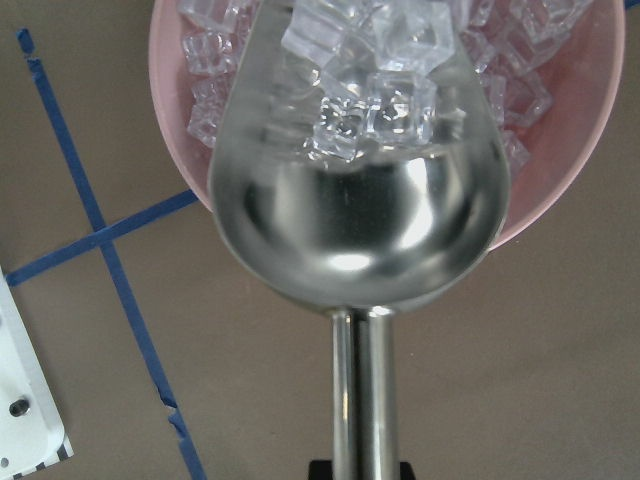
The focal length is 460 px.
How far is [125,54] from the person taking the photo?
31.4 cm

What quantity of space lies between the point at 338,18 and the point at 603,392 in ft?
0.87

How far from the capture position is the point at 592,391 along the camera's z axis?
27.6cm

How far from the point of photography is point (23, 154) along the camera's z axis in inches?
12.83

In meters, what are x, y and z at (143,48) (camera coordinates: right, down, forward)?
(-0.120, -0.129, 0.313)

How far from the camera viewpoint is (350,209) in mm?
128

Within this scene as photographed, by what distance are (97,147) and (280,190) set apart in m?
0.24

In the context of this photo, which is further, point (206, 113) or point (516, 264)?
point (516, 264)

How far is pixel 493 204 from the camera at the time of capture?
0.14 metres

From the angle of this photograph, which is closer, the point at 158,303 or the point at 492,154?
the point at 492,154

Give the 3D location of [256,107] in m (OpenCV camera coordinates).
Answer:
(-0.020, -0.040, 0.141)

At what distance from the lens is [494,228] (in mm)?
139

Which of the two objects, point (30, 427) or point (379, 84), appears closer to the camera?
point (379, 84)

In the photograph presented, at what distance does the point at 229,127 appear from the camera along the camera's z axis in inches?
5.67

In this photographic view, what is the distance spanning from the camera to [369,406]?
11.2 cm

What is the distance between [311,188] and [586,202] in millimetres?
216

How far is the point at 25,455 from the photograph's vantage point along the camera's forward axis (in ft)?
1.02

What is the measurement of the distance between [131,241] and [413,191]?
242mm

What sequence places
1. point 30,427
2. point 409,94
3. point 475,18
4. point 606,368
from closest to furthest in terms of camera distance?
point 409,94
point 475,18
point 606,368
point 30,427

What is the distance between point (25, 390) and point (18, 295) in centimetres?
6.6

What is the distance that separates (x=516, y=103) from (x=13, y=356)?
13.84 inches

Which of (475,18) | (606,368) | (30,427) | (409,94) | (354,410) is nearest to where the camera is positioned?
(354,410)

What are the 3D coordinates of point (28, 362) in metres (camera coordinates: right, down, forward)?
(-0.203, 0.086, 0.319)
